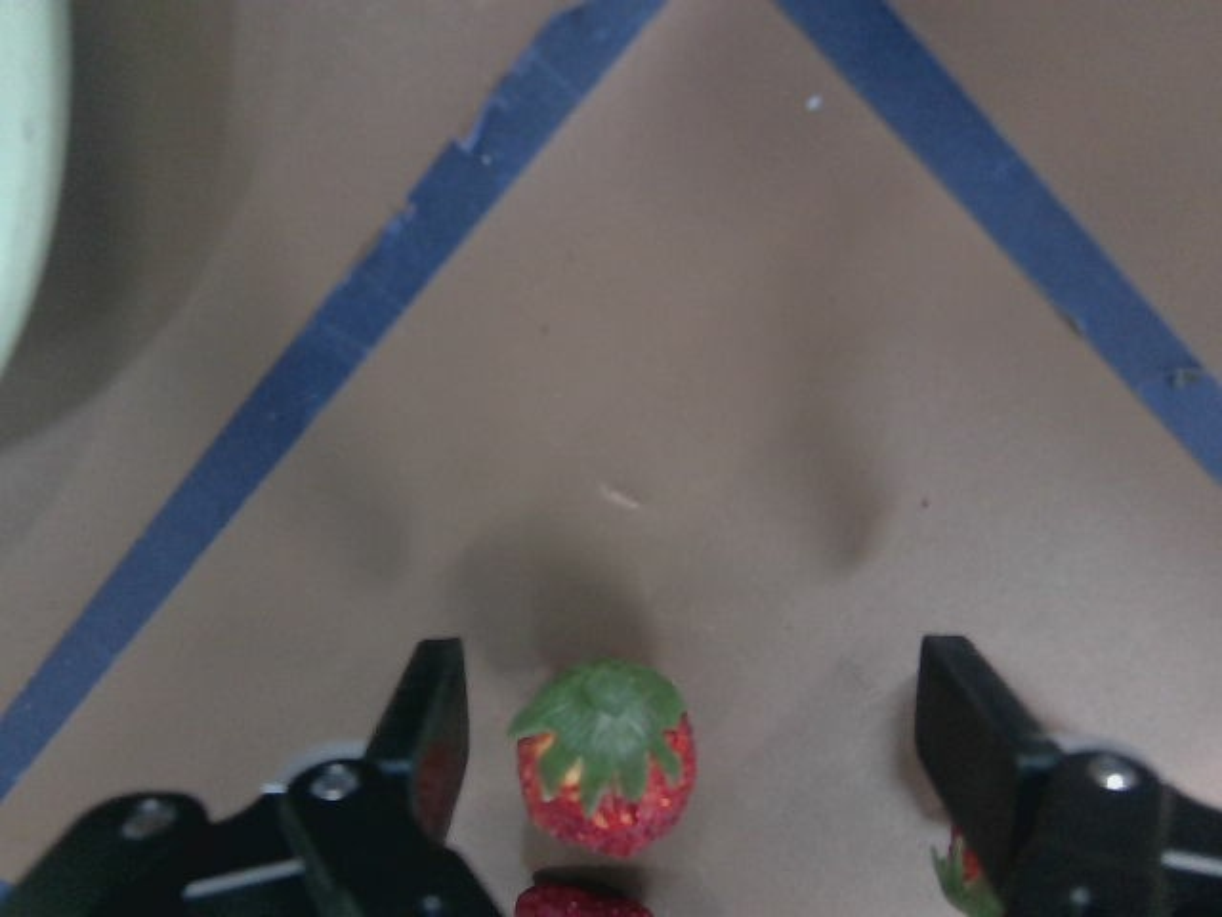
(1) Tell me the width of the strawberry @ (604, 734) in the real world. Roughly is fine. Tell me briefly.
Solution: To grasp the strawberry @ (604, 734), the gripper must open about 3cm.
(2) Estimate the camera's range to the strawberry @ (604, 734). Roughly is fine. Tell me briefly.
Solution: The strawberry @ (604, 734) lies at roughly 15cm from the camera.
